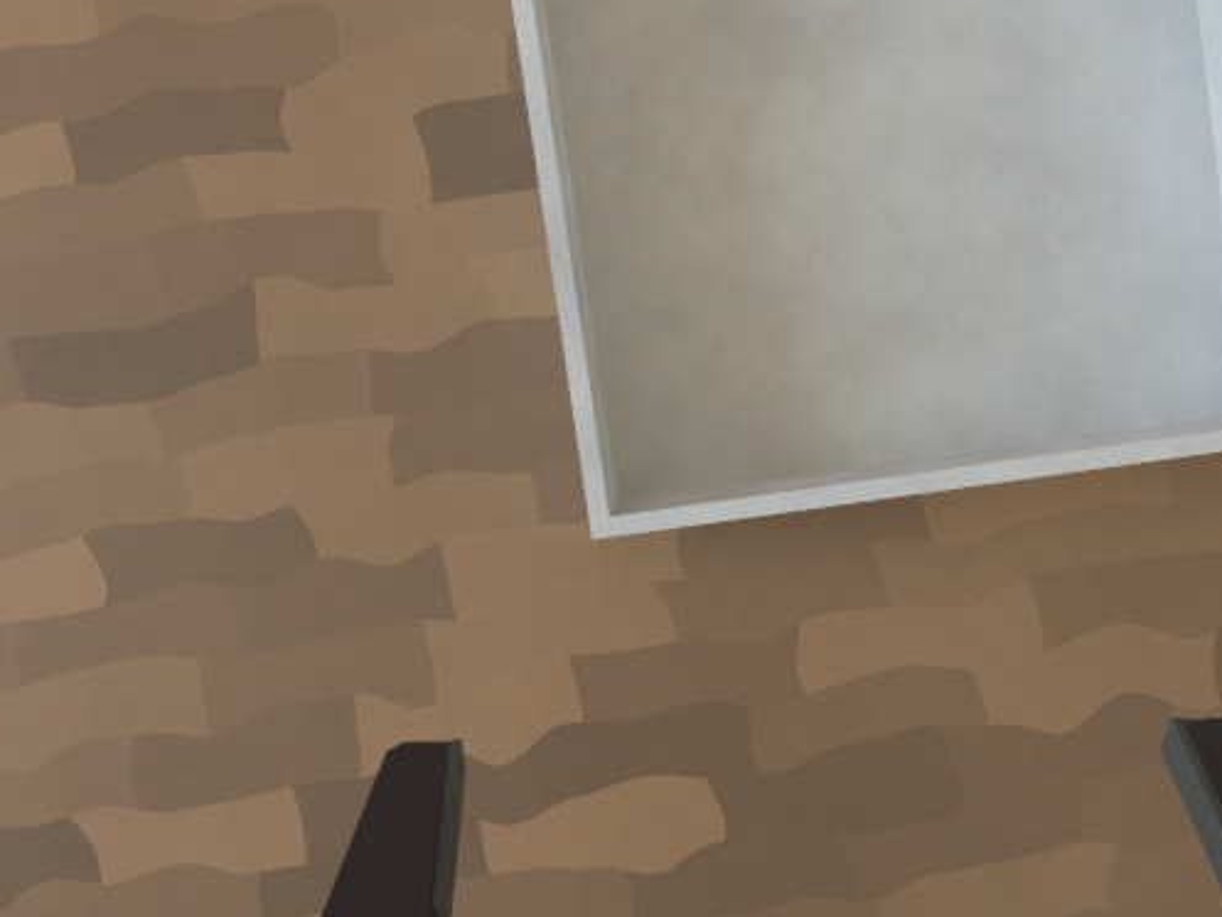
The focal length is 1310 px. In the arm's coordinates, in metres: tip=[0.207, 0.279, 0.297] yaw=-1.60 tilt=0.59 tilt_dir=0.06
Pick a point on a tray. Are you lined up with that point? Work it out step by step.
Tray: at (908, 173)
Going straight down, the gripper lands at: (744, 515)
Gap right in the picture ≈ 0.043 m
Gap up in the picture ≈ 0.085 m
Picture right, in the arm's axes = (cos(yaw), sin(yaw)) = (cos(-1.60), sin(-1.60)) = (-0.029, -1.000)
Picture up, in the arm's axes = (-sin(yaw), cos(yaw)) = (1.000, -0.029)
Move = gap right * picture right + gap up * picture up = 0.043 * (-0.029, -1.000) + 0.085 * (1.000, -0.029) = (0.084, -0.045) m
Target = tip + move = (0.207, 0.279) + (0.084, -0.045) = (0.291, 0.234) m
Length of the move = sqrt(0.084^2 + (-0.045)^2) = 0.095 m
Lined up (within 0.02 m)? 0.095 >= 0.02, so no
